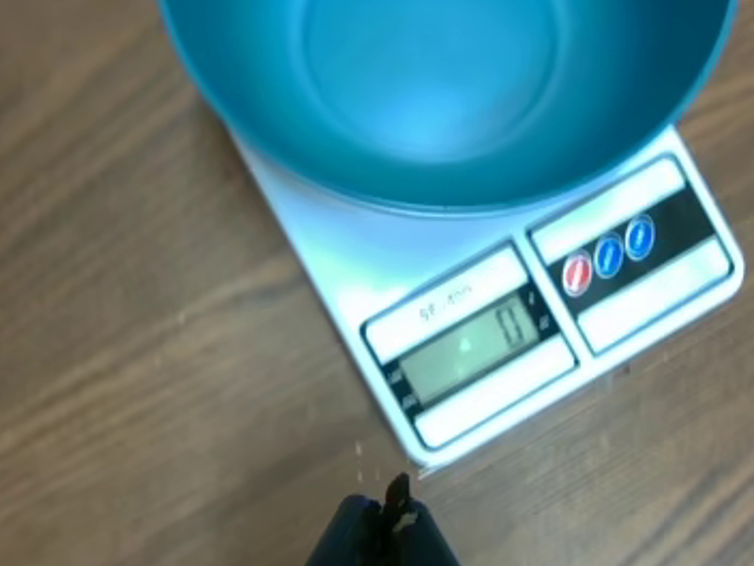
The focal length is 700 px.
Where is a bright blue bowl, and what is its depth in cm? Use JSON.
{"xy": [448, 48], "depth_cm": 25.5}
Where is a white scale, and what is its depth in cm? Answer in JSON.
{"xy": [498, 305], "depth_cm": 26.3}
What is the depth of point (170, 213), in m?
0.28
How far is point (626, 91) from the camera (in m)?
0.22
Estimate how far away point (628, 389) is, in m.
0.28
